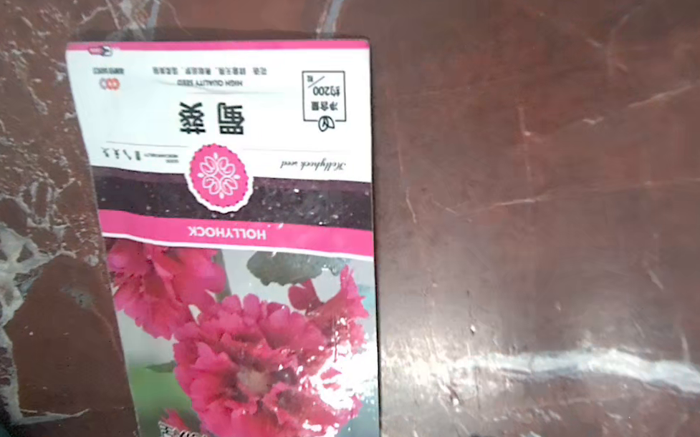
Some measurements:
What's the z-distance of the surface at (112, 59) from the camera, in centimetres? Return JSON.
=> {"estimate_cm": 17.4}
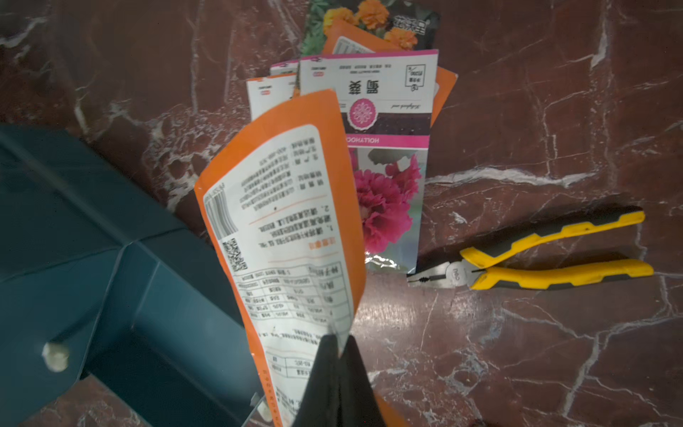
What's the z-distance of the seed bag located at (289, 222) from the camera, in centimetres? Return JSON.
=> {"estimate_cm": 8.6}
